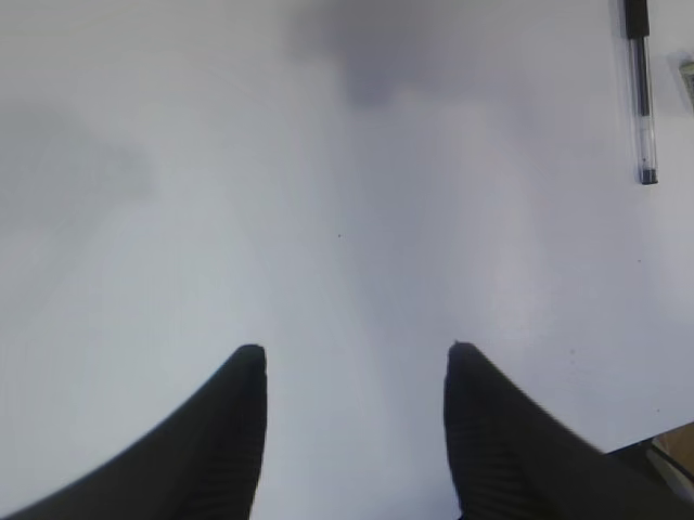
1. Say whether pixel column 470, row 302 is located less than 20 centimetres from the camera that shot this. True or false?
False.
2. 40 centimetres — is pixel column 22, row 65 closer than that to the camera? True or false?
True.
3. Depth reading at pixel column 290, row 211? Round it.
Estimated at 29 centimetres.
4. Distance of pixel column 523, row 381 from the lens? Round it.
It's 32 centimetres away.
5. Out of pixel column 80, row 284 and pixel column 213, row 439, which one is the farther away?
It's pixel column 80, row 284.
